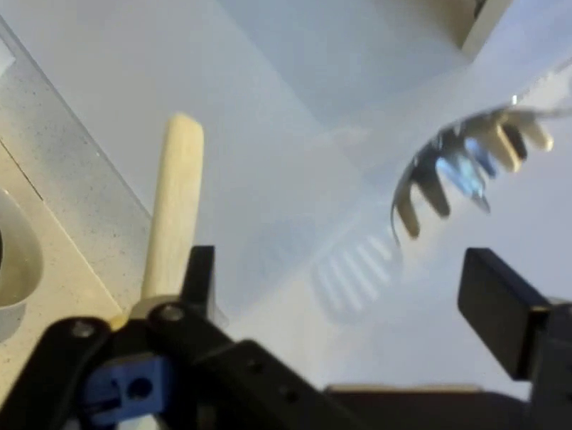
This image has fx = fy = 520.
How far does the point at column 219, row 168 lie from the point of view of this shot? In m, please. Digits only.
0.624

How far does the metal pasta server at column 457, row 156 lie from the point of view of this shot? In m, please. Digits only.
0.258

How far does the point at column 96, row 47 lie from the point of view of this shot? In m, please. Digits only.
0.642

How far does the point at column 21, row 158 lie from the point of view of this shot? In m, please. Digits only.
0.657

